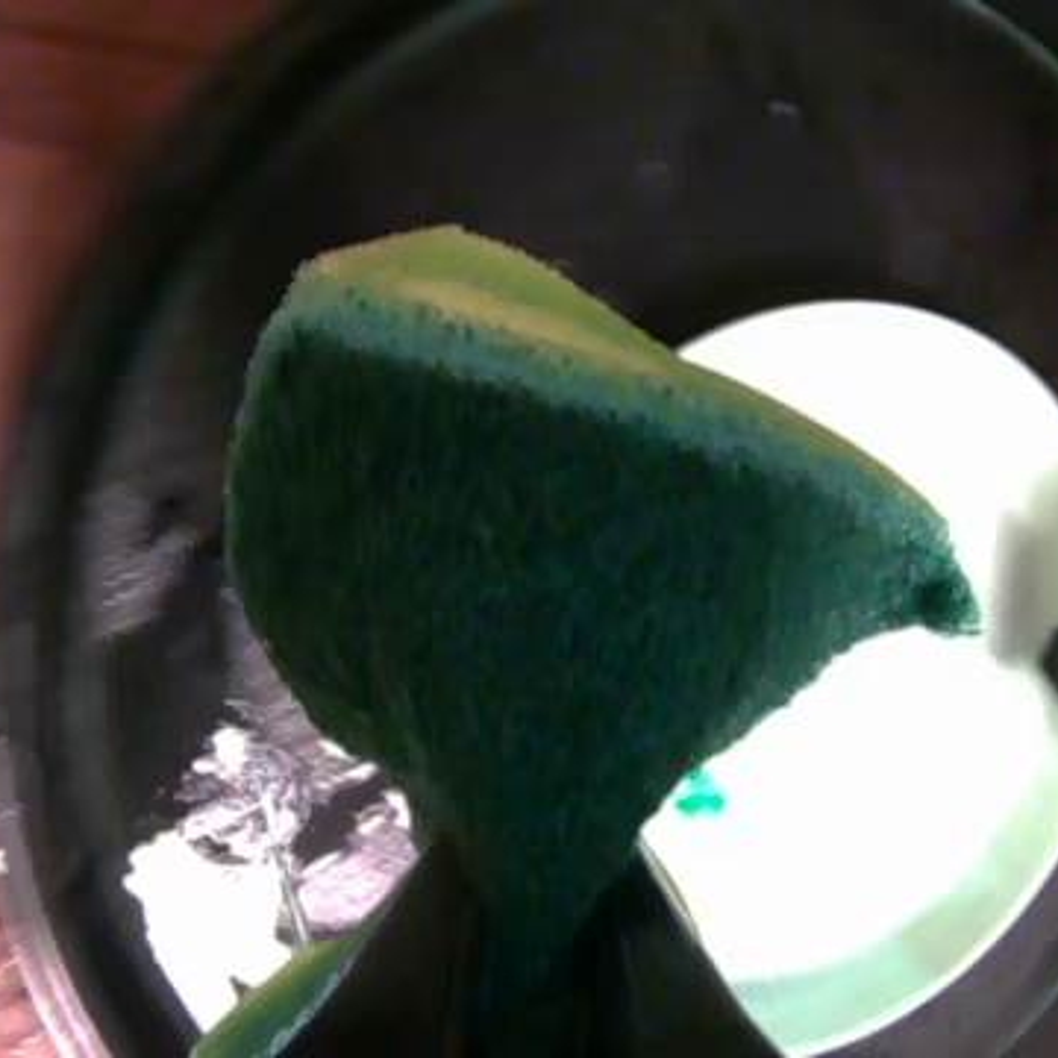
Look at the green sponge. Is the round black tray near [968, 160] farther from the camera than that, or closer? Answer: Farther
which direction does the round black tray near [968, 160] need to be dragged to reach the green sponge, right or left? Answer: Left
To drag the green sponge across to the round black tray near [968, 160], does it go up or down in the image? Answer: Up
Is the width of the green sponge under 9 centimeters? Answer: Yes
